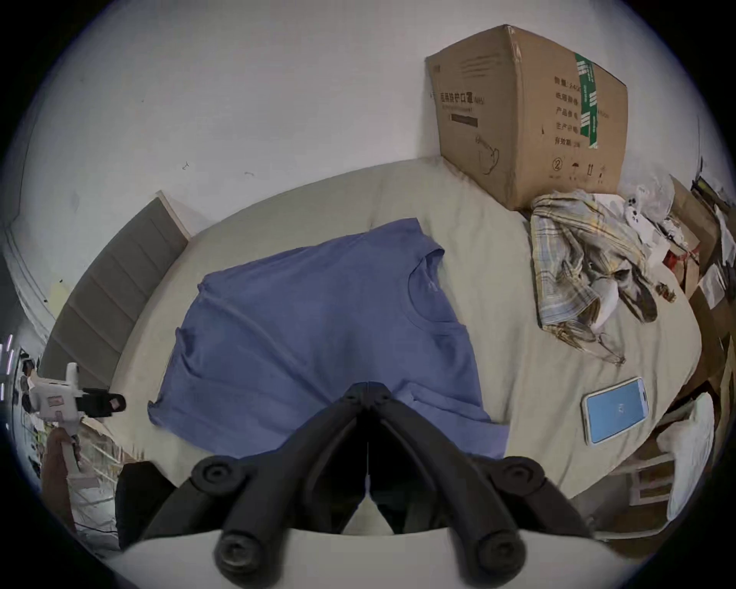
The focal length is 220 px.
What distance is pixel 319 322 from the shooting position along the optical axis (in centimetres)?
36.8

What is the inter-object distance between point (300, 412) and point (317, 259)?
0.331 m

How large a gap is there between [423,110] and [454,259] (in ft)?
2.748

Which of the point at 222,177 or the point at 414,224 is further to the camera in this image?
the point at 222,177

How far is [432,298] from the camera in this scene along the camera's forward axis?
1.124ft

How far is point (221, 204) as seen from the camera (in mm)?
974

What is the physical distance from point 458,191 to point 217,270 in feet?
2.684

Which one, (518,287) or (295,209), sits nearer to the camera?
(518,287)

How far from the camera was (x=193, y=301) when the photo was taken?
52.7 cm

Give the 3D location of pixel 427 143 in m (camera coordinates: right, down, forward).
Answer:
(0.286, -0.725, 0.853)

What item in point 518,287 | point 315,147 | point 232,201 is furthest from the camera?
point 232,201

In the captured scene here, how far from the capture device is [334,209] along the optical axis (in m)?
0.662

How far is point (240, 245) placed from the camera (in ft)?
2.216

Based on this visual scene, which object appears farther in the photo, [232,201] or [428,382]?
[232,201]

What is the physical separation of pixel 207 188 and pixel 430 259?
1.220 metres

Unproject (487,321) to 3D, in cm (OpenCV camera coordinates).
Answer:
(18.3, 4.1, 29.9)

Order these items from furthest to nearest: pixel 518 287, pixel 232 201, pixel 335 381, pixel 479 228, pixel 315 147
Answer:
pixel 232 201, pixel 315 147, pixel 479 228, pixel 518 287, pixel 335 381

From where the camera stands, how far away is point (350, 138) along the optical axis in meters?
0.826

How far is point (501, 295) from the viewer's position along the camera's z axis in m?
0.322

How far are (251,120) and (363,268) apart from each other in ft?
3.114

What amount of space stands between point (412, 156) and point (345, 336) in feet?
3.156

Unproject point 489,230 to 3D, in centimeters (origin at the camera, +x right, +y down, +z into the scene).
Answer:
(28.0, -14.8, 43.6)

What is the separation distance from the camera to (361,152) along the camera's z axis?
0.881 m
